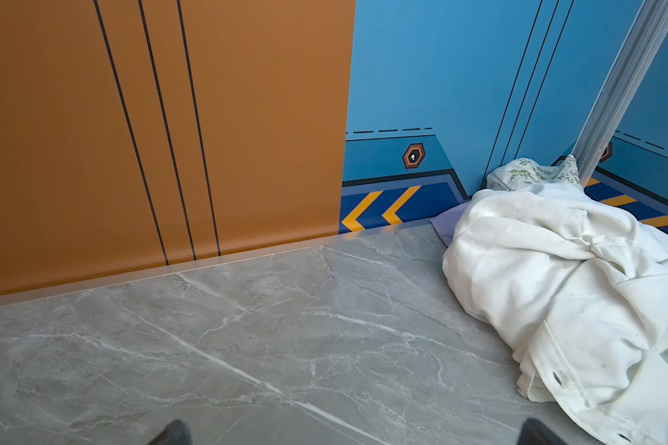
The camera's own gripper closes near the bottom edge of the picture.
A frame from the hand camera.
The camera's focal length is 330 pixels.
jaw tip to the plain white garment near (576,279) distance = 39.4 cm
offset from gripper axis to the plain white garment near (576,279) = right by 26.0 cm and down by 11.9 cm
